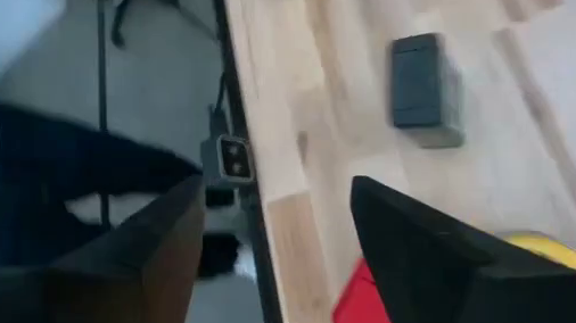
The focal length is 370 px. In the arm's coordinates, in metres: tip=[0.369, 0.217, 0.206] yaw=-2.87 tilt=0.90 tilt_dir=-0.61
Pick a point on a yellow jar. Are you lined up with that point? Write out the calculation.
Yellow jar: at (545, 245)
Where the gripper would land if it went straight down: (443, 218)
Gap right in the image ≈ 0.058 m
Gap up in the image ≈ -0.017 m
Image right, in the arm's axes = (cos(yaw), sin(yaw)) = (cos(-2.87), sin(-2.87)) = (-0.963, -0.268)
Image up, in the arm's axes = (-sin(yaw), cos(yaw)) = (0.268, -0.963)
Move = gap right × image right + gap up × image up = 0.058 × (-0.963, -0.268) + (-0.017) × (0.268, -0.963) = (-0.060, 0.001) m
Goal = tip + move = (0.369, 0.217) + (-0.060, 0.001) = (0.309, 0.218) m
Distance to move = √((-0.060)² + 0.001²) = 0.060 m
Lined up (within 0.02 m)? 0.060 ≥ 0.02, so no
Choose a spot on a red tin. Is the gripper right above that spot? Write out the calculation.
Red tin: at (364, 303)
Where the gripper would land if it went straight down: (443, 218)
Gap right in the image ≈ -0.032 m
Gap up in the image ≈ -0.050 m
Image right, in the arm's axes = (cos(yaw), sin(yaw)) = (cos(-2.87), sin(-2.87)) = (-0.963, -0.268)
Image up, in the arm's axes = (-sin(yaw), cos(yaw)) = (0.268, -0.963)
Move = gap right × image right + gap up × image up = -0.032 × (-0.963, -0.268) + (-0.050) × (0.268, -0.963) = (0.017, 0.057) m
Goal = tip + move = (0.369, 0.217) + (0.017, 0.057) = (0.386, 0.274) m
Distance to move = √(0.017² + 0.057²) = 0.059 m
Lined up (within 0.02 m)? 0.059 ≥ 0.02, so no
